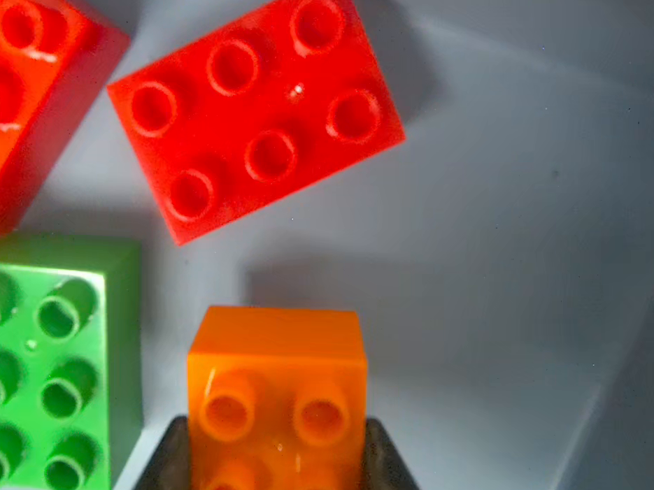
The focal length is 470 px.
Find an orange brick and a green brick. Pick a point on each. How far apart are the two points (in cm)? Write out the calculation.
Orange brick: at (276, 366), depth ≈ 8.1 cm
Green brick: at (48, 291), depth ≈ 9.2 cm
Gap across the image ≈ 4.6 cm
Depth gap = 9.2 - 8.1 = 1.1 cm
Total distance = √(gap across the image² + depth gap²) = √(4.6² + 1.1²) = 4.7 cm
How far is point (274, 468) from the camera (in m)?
0.082
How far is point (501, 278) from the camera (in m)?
0.110
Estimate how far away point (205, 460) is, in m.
0.082
